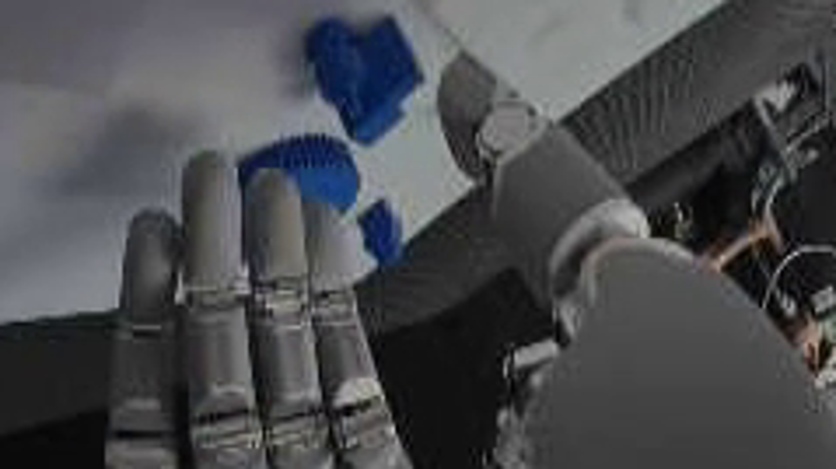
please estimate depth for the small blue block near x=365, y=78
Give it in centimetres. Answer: 12.3 cm.
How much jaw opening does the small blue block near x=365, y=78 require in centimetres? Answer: 2.6 cm.
